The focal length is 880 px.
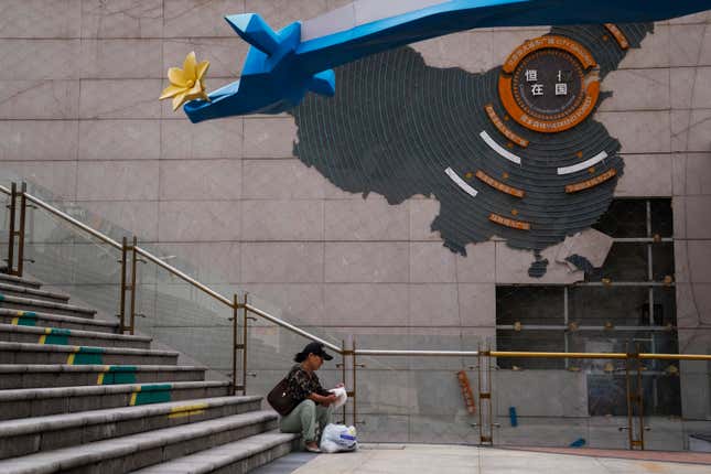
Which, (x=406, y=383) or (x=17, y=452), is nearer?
(x=17, y=452)

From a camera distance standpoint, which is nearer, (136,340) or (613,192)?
(136,340)

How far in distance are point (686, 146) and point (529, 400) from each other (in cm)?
467

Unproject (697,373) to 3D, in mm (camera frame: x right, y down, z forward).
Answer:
(3620, 1442, 9273)

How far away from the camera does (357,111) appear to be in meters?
11.9

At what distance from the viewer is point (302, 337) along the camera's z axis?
9273mm

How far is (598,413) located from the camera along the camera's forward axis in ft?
29.2

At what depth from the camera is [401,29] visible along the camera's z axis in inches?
117

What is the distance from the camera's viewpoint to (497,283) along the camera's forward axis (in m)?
11.6

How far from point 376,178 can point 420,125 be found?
0.92 metres

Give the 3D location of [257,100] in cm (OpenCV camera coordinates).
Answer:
(-38, -53, 338)

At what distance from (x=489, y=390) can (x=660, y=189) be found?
413cm

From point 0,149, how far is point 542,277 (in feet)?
25.1

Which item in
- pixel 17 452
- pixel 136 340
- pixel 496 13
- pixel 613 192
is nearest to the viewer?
pixel 496 13

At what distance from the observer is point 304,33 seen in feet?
10.5

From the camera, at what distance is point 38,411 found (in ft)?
16.8

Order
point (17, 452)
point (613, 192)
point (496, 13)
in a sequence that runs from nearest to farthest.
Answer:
point (496, 13), point (17, 452), point (613, 192)

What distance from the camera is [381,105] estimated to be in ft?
38.9

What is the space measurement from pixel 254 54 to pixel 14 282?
20.1 feet

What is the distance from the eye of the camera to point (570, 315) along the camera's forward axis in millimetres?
12141

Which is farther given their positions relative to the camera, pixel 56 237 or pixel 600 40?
pixel 600 40

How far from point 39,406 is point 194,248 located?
681cm

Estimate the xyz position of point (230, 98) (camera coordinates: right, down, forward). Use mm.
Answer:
(-486, -539, 3412)
